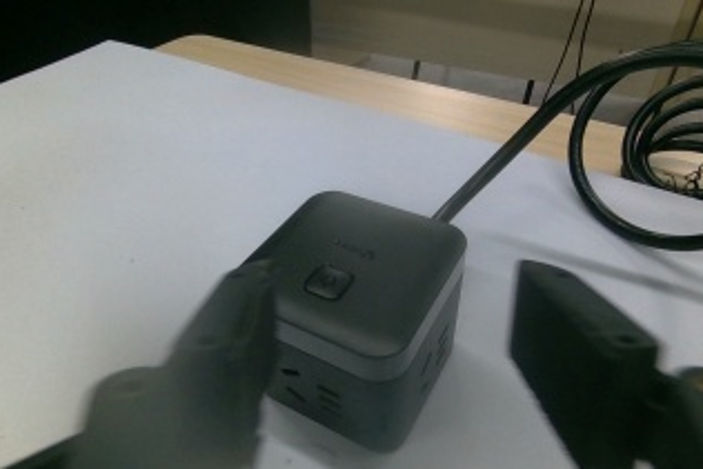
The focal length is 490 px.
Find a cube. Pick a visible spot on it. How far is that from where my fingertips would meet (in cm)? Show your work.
Where the fingertips would meet: at (391, 294), depth ~ 11.2 cm
Cube: at (372, 301), depth ~ 13.7 cm
Forward = object depth - fingertip depth = 13.7 - 11.2 = 2.5 cm
Right of the fingertips ~ -0.3 cm
Down from the fingertips ~ 0.3 cm
Distance = sqrt(forward**2 + right**2 + down**2) = sqrt(2.5**2 + (-0.3)**2 + 0.3**2) = 2.5 cm
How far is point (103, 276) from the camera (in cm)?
23.4
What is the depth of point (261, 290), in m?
0.093
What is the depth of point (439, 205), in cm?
25.7
